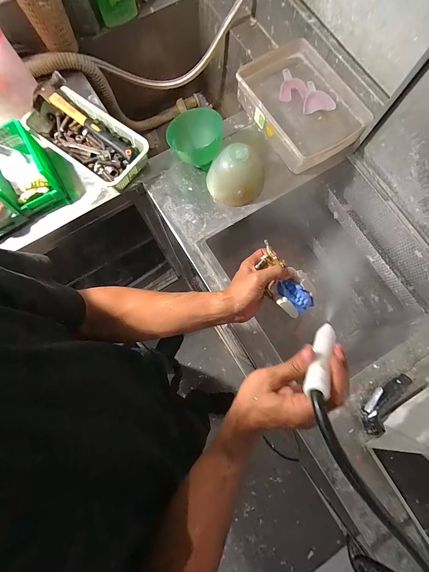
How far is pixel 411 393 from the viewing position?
1.633 ft

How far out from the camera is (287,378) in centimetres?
29.5

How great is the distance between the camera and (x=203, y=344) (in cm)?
138.2

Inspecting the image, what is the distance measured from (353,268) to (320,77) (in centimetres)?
48.1

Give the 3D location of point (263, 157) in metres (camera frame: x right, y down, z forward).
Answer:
(0.116, -0.304, 0.610)

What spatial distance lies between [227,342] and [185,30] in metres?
1.228

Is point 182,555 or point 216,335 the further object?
point 216,335

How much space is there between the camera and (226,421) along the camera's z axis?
321 millimetres

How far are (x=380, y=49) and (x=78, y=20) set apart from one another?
2.347 feet

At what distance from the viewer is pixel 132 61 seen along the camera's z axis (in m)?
0.823

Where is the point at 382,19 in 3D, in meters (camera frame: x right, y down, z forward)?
(0.308, -0.489, 0.474)

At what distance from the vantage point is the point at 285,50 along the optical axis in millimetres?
598

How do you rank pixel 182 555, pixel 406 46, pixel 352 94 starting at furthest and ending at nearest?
pixel 352 94, pixel 406 46, pixel 182 555

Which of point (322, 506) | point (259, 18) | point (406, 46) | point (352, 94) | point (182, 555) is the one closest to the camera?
point (182, 555)

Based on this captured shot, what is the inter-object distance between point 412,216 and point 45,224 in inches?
31.66

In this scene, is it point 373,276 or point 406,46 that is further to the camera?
point 373,276

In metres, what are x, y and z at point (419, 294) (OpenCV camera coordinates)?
(0.493, 0.019, 0.620)

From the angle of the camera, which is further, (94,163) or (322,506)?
(322,506)

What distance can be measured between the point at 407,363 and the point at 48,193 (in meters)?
0.816

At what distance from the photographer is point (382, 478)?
476 mm

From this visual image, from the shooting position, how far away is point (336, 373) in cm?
27.2

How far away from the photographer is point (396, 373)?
0.505 m

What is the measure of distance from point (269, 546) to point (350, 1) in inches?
73.27
